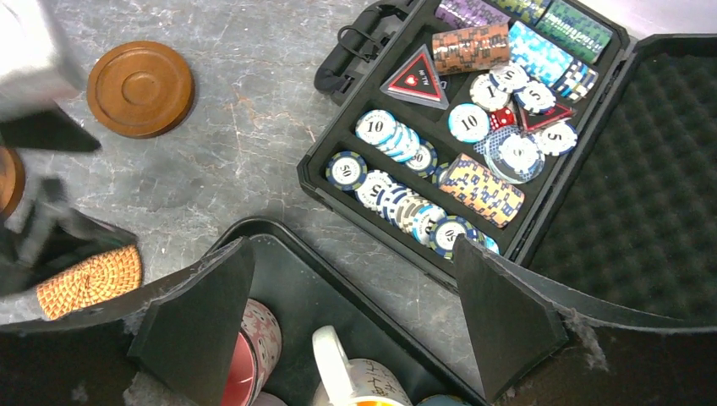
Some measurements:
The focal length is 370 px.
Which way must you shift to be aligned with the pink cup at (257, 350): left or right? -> Should be left.
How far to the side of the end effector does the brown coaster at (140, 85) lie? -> Maybe 23.2 centimeters to the left.
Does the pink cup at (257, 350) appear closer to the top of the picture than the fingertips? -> No.
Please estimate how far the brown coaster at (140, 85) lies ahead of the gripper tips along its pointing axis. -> Looks like 26.6 centimeters.
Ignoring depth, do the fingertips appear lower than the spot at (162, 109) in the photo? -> Yes.
